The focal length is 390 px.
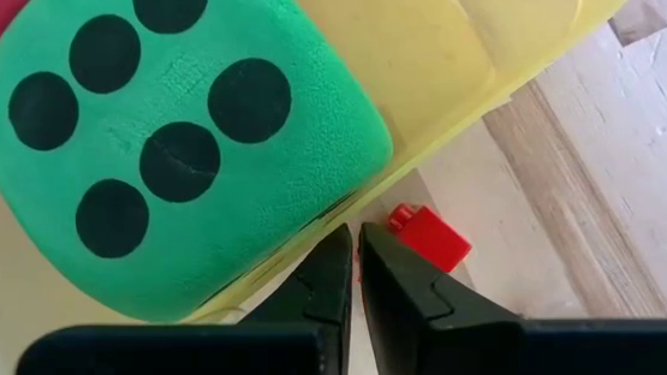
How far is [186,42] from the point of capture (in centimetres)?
8.1

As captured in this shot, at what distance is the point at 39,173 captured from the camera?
0.083m

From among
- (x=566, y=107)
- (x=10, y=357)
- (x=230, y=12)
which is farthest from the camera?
(x=10, y=357)

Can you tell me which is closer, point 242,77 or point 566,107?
point 242,77

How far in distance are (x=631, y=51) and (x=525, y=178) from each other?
6.1 centimetres

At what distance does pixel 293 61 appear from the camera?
0.265ft

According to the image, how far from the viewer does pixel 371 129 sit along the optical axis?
83 mm

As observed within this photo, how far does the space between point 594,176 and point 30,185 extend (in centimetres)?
17.4

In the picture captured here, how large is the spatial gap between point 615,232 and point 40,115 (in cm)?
18.1

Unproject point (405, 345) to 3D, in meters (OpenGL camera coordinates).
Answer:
(0.014, -0.030, -0.076)

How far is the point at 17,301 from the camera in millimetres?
172

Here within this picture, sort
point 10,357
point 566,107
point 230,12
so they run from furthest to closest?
point 10,357
point 566,107
point 230,12

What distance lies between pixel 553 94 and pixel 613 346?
136mm

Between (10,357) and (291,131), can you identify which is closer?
(291,131)

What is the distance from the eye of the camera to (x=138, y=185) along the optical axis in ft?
0.269

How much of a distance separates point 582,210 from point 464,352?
122mm

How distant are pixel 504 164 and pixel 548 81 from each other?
0.118 feet

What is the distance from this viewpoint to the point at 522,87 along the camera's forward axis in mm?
151

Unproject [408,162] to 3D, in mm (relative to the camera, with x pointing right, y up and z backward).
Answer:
(29, 10, -155)

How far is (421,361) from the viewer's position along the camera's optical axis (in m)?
0.067

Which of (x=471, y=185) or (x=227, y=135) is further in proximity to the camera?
(x=471, y=185)

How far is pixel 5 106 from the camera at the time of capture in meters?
0.082

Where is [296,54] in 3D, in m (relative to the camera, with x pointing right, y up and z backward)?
(-0.008, 0.028, -0.081)
